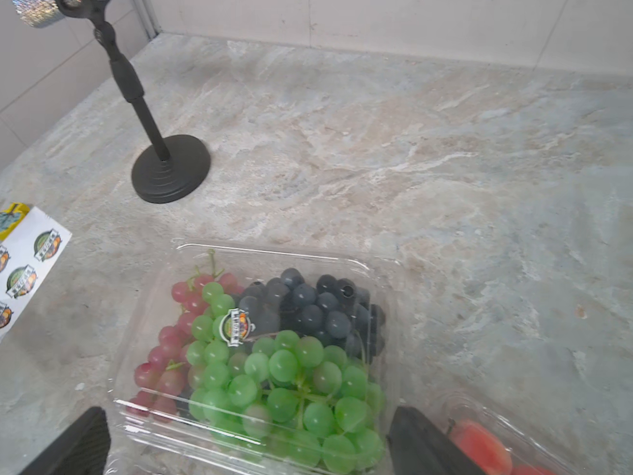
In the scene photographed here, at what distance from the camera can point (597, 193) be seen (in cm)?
38.0

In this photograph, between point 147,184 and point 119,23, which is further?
point 119,23

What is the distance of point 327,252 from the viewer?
13.85 inches

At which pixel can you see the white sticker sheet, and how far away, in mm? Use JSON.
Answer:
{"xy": [13, 279], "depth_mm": 186}

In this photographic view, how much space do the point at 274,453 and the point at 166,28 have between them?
0.807m

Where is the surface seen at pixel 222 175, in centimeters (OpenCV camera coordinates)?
(-12.9, -7.8, 42.2)

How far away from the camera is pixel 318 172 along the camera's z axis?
414mm

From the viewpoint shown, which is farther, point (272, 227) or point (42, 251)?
point (272, 227)

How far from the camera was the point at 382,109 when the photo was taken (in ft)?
1.542

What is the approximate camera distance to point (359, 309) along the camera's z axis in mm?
258

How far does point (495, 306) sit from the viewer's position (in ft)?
1.047

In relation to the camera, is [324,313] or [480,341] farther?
[480,341]

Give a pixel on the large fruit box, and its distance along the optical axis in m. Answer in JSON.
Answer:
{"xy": [265, 354], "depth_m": 0.221}

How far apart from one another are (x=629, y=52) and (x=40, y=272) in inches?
25.35

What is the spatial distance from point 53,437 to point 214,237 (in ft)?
0.781

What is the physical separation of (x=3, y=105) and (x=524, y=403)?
818 millimetres

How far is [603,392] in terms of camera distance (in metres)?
0.284

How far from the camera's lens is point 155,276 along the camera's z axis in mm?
343

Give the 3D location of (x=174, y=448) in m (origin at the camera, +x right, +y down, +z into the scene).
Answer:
(-0.119, 0.164, 0.252)
